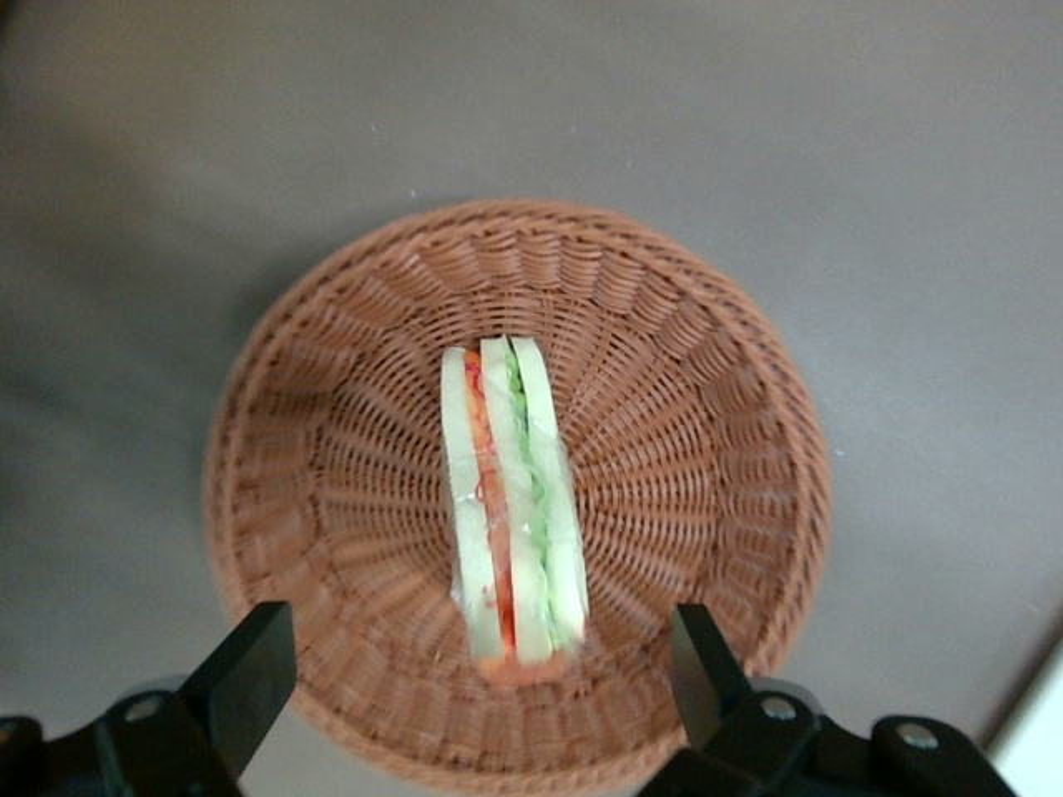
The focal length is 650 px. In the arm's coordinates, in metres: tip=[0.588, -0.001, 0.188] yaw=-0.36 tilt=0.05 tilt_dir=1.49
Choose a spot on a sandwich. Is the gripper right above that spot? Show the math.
Sandwich: pixel (507, 508)
Going straight down, the gripper lands at: (507, 511)
Gap right in the image ≈ 0.000 m
Gap up in the image ≈ 0.000 m
Image right, in the arm's axes = (cos(yaw), sin(yaw)) = (cos(-0.36), sin(-0.36)) = (0.936, -0.352)
Image up, in the arm's axes = (-sin(yaw), cos(yaw)) = (0.352, 0.936)
Move = gap right · image right + gap up · image up = 0.000 · (0.936, -0.352) + 0.000 · (0.352, 0.936) = (0.000, 0.000) m
New position = tip + move = (0.588, -0.001) + (0.000, 0.000) = (0.588, -0.001) m
Distance to move = √(0.000² + 0.000²) = 0.000 m
Lined up (within 0.02 m)? 0.000 < 0.02, so yes
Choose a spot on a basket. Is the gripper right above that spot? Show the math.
Basket: pixel (698, 399)
Going straight down, the gripper lands at: (507, 511)
Gap right in the image ≈ 0.096 m
Gap up in the image ≈ 0.035 m
Image right, in the arm's axes = (cos(yaw), sin(yaw)) = (cos(-0.36), sin(-0.36)) = (0.936, -0.352)
Image up, in the arm's axes = (-sin(yaw), cos(yaw)) = (0.352, 0.936)
Move = gap right · image right + gap up · image up = 0.096 · (0.936, -0.352) + 0.035 · (0.352, 0.936) = (0.102, -0.001) m
New position = tip + move = (0.588, -0.001) + (0.102, -0.001) = (0.690, -0.002) m
Distance to move = √(0.102² + (-0.001)²) = 0.102 m
Lined up (within 0.02 m)? 0.102 ≥ 0.02, so no
